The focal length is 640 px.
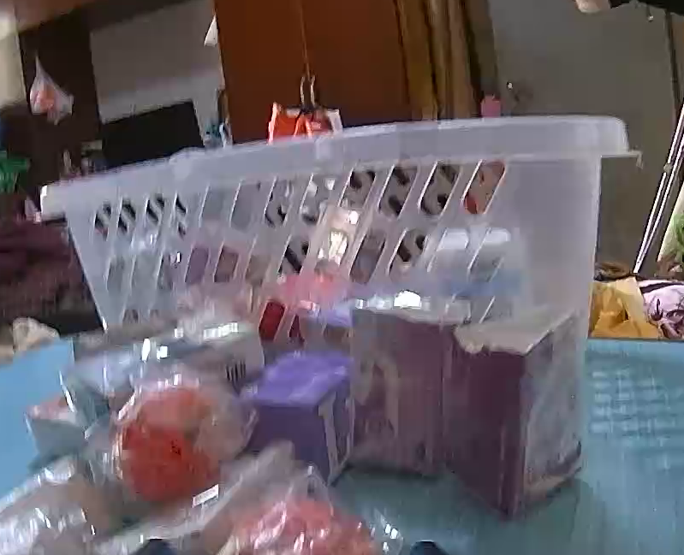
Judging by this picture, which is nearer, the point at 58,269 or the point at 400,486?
the point at 400,486

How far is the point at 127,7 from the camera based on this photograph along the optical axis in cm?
296.9

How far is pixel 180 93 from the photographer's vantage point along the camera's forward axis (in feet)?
10.526

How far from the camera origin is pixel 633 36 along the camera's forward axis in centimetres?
238.6

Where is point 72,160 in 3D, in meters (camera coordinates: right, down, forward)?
(-1.451, -0.692, 3.260)

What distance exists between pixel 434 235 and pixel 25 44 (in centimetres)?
347.2

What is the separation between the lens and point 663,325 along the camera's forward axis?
1.004 meters

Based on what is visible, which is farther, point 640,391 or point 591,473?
point 640,391

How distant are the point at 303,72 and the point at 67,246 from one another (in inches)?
52.92

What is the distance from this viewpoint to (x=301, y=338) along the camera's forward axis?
27.2cm

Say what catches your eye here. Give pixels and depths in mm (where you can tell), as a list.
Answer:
- clear plastic basket (344,208)
- small purple box (301,413): 218 mm

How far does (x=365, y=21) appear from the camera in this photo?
2418 millimetres

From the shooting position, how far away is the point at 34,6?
9.398 feet

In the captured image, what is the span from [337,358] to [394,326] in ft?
0.116

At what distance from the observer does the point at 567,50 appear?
2490mm

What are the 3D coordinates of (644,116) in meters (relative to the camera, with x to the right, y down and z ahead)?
(1.277, -0.732, 2.454)

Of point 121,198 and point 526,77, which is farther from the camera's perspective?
point 526,77

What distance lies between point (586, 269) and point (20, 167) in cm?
336.8
